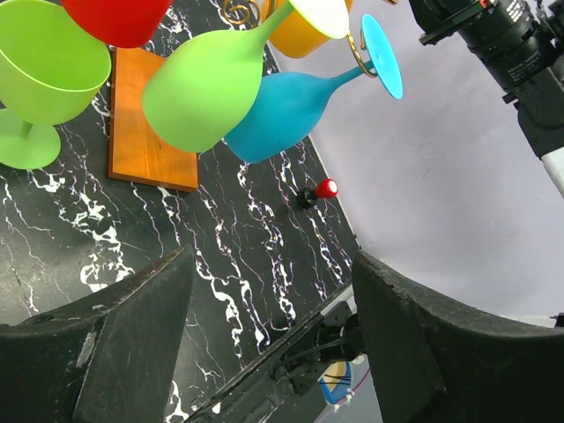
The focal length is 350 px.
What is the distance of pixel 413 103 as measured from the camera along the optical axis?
655mm

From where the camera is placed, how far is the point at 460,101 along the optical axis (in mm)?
603

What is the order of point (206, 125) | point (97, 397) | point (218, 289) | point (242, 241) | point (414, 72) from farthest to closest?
point (414, 72)
point (242, 241)
point (218, 289)
point (206, 125)
point (97, 397)

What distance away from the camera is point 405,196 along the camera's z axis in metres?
0.716

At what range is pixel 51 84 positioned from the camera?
0.335 metres

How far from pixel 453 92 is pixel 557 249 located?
1.051ft

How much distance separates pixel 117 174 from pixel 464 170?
1.908 ft

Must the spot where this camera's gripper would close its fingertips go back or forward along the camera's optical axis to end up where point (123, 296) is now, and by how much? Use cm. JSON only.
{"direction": "back", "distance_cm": 5.8}

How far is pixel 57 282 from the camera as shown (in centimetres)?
36.6

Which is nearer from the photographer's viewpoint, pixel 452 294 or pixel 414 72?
pixel 414 72

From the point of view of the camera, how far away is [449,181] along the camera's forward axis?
0.652 metres

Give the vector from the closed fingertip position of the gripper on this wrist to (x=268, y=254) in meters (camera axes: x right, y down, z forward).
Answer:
(-0.010, 0.049, 0.434)

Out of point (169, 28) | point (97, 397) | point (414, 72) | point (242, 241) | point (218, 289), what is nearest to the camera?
point (97, 397)

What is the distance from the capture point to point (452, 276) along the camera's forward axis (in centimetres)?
70.5

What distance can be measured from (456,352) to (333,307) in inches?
24.11

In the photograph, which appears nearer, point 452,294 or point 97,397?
point 97,397

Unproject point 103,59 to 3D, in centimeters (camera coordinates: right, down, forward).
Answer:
(-15.2, -13.6, 30.2)

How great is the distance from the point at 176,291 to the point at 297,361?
0.468m

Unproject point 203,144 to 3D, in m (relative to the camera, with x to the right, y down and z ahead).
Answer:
(-0.065, -0.063, 0.311)

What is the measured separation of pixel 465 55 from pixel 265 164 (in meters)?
0.390

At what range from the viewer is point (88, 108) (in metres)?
0.448

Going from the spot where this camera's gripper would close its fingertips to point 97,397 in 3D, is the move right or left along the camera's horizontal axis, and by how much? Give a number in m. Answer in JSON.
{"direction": "left", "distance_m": 0.035}

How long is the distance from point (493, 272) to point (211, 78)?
647 millimetres

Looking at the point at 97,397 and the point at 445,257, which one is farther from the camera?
the point at 445,257

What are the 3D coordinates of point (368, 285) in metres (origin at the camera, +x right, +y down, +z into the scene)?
(0.033, 0.025, 0.121)

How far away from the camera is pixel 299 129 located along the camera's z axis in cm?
34.0

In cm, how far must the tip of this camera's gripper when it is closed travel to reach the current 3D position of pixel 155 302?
5.8
